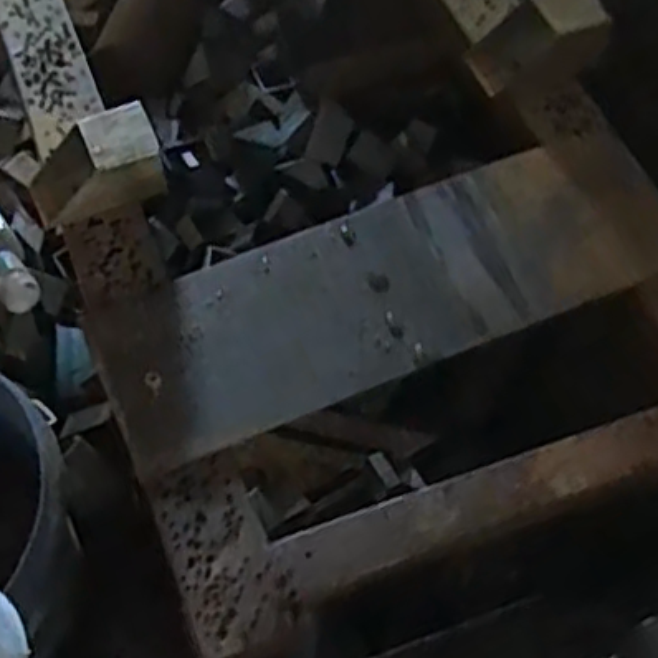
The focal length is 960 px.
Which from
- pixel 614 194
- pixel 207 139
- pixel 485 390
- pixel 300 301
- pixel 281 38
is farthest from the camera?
pixel 281 38

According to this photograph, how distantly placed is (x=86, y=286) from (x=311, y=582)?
0.699ft

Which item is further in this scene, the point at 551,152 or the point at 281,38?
the point at 281,38

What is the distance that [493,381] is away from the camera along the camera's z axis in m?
0.909

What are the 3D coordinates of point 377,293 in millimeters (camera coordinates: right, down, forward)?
(27, -20, 545)

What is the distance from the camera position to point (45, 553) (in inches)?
27.02

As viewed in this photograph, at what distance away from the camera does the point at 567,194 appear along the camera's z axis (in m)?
0.586

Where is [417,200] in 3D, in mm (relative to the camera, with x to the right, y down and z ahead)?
(52, -76, 574)

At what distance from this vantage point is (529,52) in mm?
637

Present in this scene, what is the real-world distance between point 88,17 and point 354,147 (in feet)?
1.330

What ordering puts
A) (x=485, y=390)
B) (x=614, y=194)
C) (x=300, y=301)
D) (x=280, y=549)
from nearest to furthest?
(x=280, y=549)
(x=300, y=301)
(x=614, y=194)
(x=485, y=390)

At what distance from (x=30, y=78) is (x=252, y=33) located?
653 millimetres

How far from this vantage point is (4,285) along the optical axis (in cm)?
94.0

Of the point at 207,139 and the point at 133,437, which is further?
the point at 207,139

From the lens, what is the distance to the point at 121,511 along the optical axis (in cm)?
87.2

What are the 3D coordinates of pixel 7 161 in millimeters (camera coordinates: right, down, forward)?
(-350, -183, 1015)

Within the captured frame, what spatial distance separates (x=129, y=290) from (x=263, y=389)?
0.101m

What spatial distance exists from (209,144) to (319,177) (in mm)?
137

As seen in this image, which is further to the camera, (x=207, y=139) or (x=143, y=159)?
(x=207, y=139)

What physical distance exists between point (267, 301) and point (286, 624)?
6.88 inches

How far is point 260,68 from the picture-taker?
1196mm

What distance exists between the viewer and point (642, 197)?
1.967ft

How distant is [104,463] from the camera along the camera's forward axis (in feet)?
2.869
